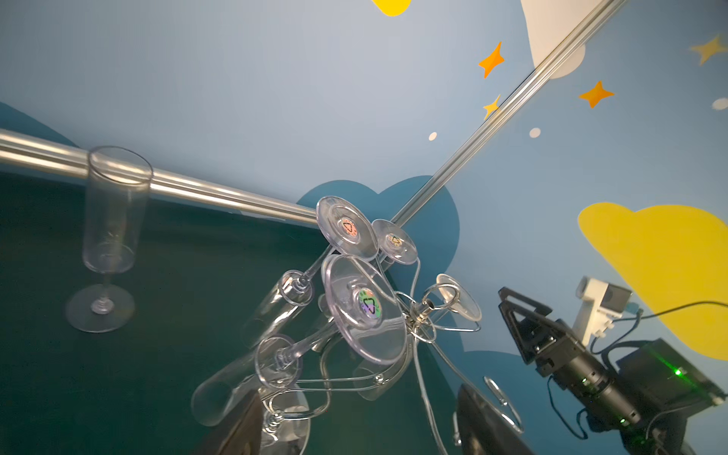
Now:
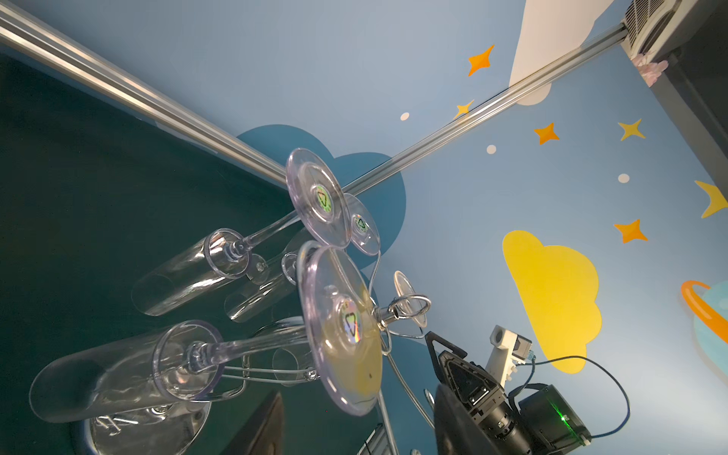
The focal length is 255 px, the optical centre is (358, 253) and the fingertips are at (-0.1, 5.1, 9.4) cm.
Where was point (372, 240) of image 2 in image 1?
[409, 251]
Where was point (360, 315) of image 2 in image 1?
[382, 301]
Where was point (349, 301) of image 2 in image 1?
[367, 290]
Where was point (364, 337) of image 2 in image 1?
[387, 316]
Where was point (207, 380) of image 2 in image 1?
[292, 374]
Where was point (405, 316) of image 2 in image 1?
[441, 307]
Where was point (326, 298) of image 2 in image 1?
[346, 291]
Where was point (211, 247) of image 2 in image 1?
[284, 287]
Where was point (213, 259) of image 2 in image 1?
[287, 295]
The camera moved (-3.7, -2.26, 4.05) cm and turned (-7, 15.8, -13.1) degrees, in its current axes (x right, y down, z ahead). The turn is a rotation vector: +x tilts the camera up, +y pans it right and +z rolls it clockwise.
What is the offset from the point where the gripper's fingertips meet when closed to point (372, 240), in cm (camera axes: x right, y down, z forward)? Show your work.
In image 1: (409, 251)
Lens distortion: small
Corrected for the turn = (409, 251) rotated by (7, -15.8, 13.1) degrees = (341, 224)
Shift in x = 341 − 372 = -31 px
Pixels from centre = 341 − 358 = -17 px
Depth = (focal length × move right − pixels from centre × move ahead) ÷ shift = (255 × (-3.7) − (-17) × 4.05) ÷ (-31) = (-943.5 − (-68.85)) ÷ (-31) = -874.65 ÷ (-31) = 28.2 cm
Right of the camera = (x − centre x) × depth ÷ focal length = (372 − 358) × 28.2 ÷ 255 = 1.5 cm
Down from the camera = (y − centre y) × depth ÷ focal length = (240 − 253) × 28.2 ÷ 255 = -1.4 cm
Offset = (right, down, depth) − fingertips = (1.5, -1.4, 28.2) − (-0.1, 5.1, 9.4) = (1.6, -6.5, 18.8) cm
Between the fingers? no
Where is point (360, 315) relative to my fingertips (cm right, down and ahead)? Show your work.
In image 1: (382, 301)
Lens distortion: small
Corrected for the turn = (382, 301) rotated by (7, -15.8, 13.1) degrees = (304, 266)
Shift in x = 304 − 360 = -56 px
Pixels from centre = 304 − 358 = -54 px
Depth = (focal length × move right − pixels from centre × move ahead) ÷ shift = (255 × (-3.7) − (-54) × 4.05) ÷ (-56) = (-943.5 − (-218.7)) ÷ (-56) = -724.8 ÷ (-56) = 12.9 cm
Right of the camera ≈ 0.1 cm
Down from the camera ≈ 2.9 cm
Offset = (right, down, depth) − fingertips = (0.1, 2.9, 12.9) − (-0.1, 5.1, 9.4) = (0.2, -2.2, 3.5) cm
Between the fingers? no
